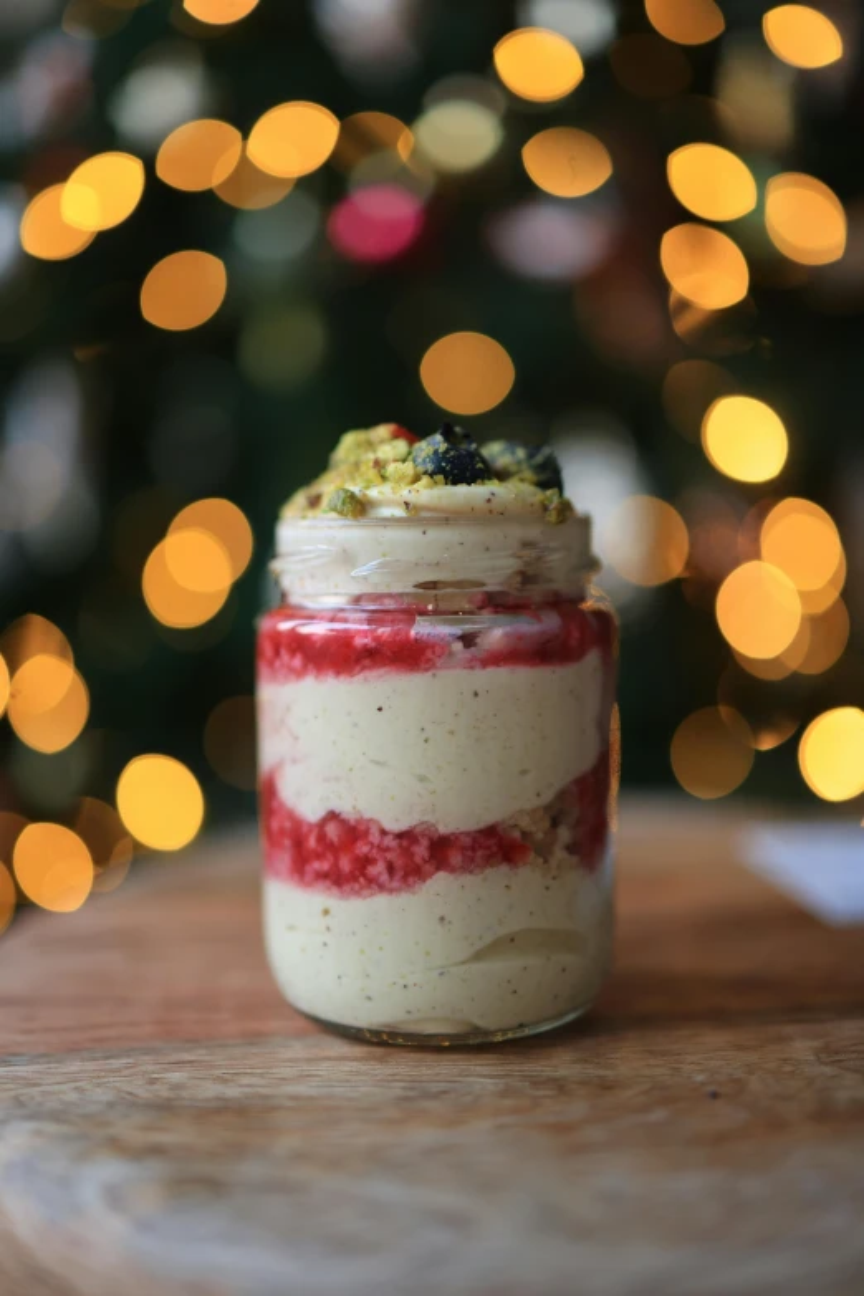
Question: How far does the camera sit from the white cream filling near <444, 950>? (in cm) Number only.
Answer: 29.9

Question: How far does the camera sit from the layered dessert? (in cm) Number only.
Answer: 29.6

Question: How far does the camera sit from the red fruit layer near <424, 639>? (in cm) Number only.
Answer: 29.6

